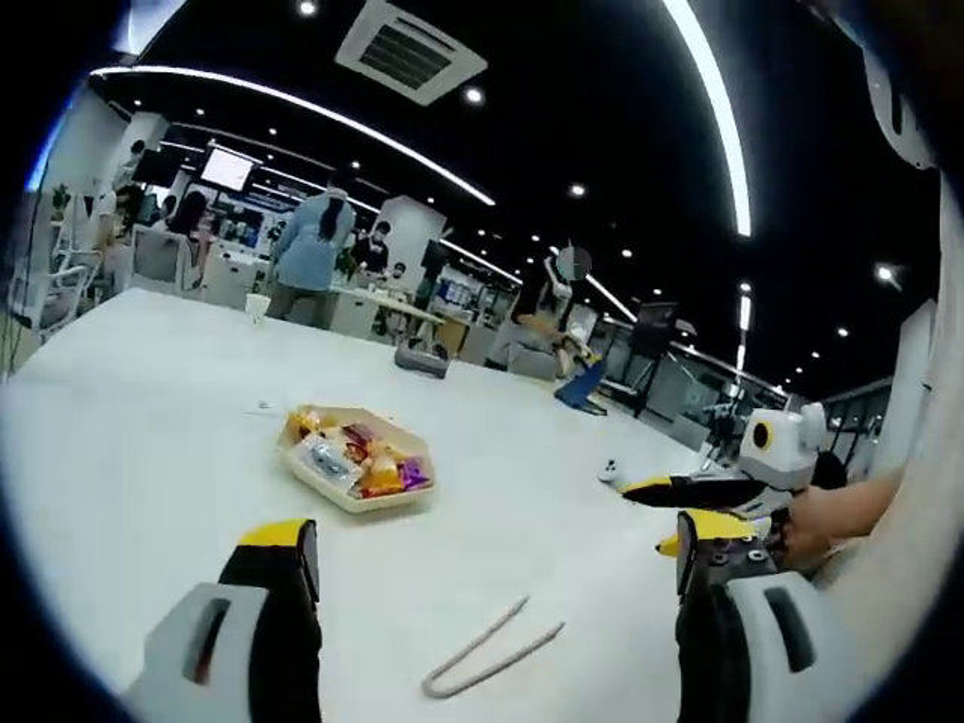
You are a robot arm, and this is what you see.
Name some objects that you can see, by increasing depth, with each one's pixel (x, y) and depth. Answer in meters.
1. wrapped snack: [317, 452]; 0.305 m
2. wrapped snack: [306, 424]; 0.333 m
3. wrapped snack: [383, 478]; 0.337 m
4. wrapped snack: [356, 452]; 0.363 m
5. wrapped snack: [410, 470]; 0.372 m
6. wrapped snack: [378, 448]; 0.388 m
7. wrapped snack: [360, 434]; 0.406 m
8. white paper cup: [256, 306]; 0.647 m
9. white office chair: [529, 362]; 1.781 m
10. computer monitor: [652, 332]; 1.942 m
11. computer monitor: [436, 255]; 3.815 m

